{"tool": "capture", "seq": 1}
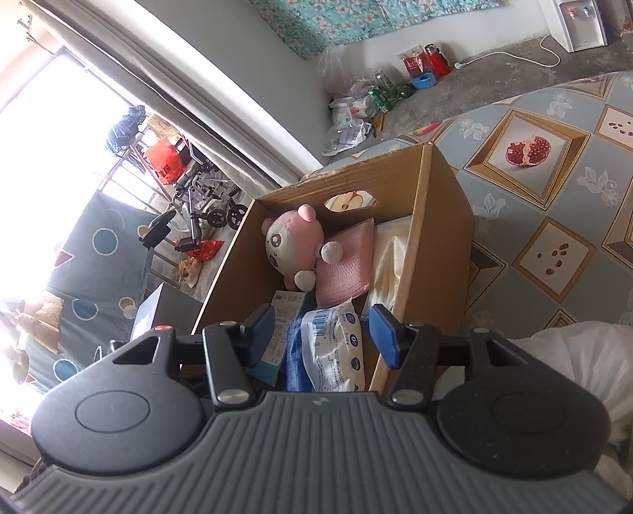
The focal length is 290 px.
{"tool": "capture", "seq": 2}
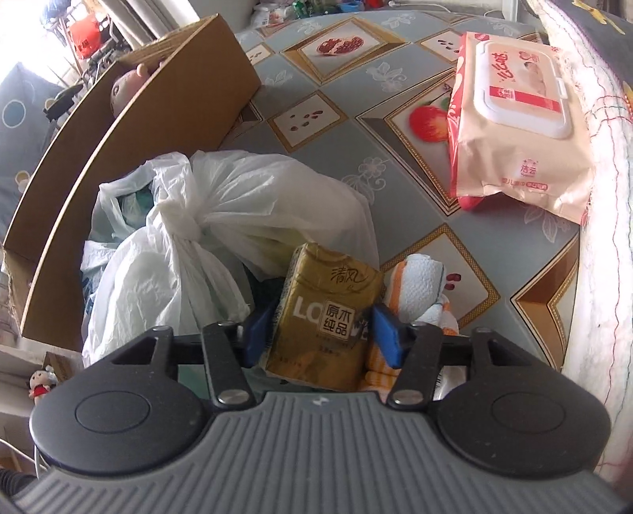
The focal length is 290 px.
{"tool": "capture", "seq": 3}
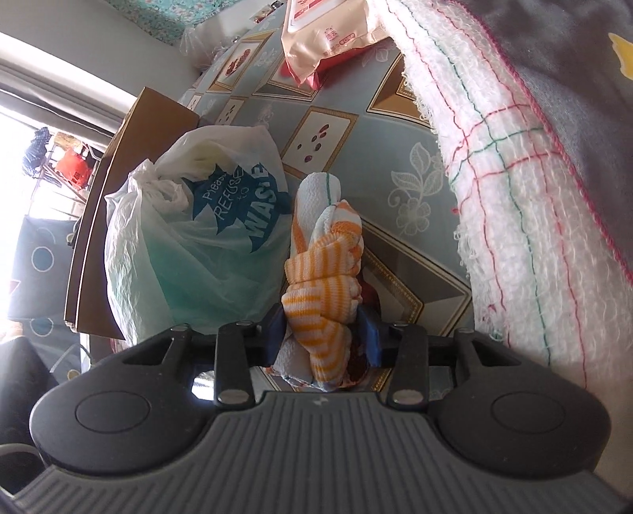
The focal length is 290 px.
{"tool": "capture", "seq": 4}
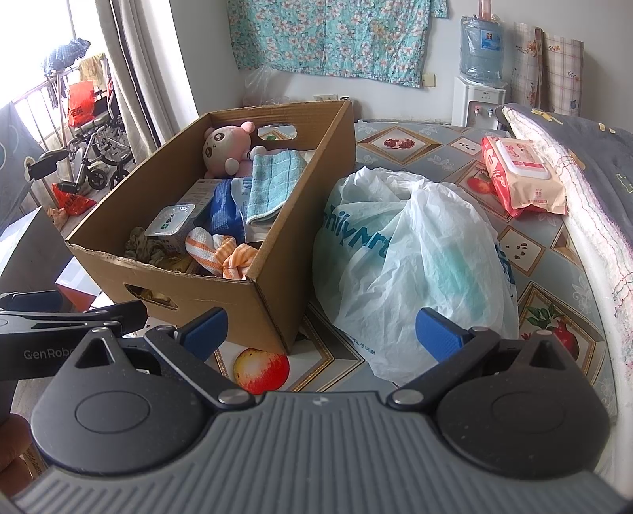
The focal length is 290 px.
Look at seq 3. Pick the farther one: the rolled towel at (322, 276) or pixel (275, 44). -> Pixel (275, 44)
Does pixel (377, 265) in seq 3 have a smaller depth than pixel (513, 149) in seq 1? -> Yes
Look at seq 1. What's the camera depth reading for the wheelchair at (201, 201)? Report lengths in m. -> 1.85 m
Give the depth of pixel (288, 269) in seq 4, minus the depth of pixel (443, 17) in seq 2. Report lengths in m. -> -0.08 m
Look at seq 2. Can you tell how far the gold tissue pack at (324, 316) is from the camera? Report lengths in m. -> 0.14 m
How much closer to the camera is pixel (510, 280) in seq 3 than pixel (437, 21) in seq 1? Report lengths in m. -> 1.09 m
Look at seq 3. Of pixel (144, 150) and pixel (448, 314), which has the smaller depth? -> Pixel (448, 314)
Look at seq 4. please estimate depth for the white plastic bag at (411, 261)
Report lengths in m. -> 0.21 m
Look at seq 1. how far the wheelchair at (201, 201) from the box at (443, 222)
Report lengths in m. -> 1.86 m
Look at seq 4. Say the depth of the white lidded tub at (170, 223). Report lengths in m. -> 0.34 m
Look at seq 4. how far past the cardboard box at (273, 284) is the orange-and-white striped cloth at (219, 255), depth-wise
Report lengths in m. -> 0.09 m
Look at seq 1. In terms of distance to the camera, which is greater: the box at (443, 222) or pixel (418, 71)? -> Pixel (418, 71)
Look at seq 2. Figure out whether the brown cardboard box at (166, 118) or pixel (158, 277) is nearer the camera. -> Pixel (158, 277)
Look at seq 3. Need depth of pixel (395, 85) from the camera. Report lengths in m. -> 0.21 m
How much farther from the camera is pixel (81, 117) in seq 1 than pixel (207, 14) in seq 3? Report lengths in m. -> 0.53 m
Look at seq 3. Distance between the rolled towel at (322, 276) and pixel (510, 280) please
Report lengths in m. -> 0.08 m
